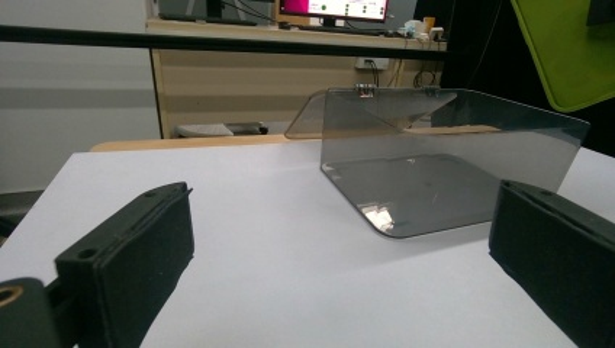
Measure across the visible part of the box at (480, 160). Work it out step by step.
True size ≈ 26.0 cm
Edges: (321, 165), (573, 158)
Apparent size = √((573 - 321)² + (165 - 158)²) = 252 px
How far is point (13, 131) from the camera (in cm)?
115.7
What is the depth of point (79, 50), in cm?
112.9
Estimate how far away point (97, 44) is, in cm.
90.1
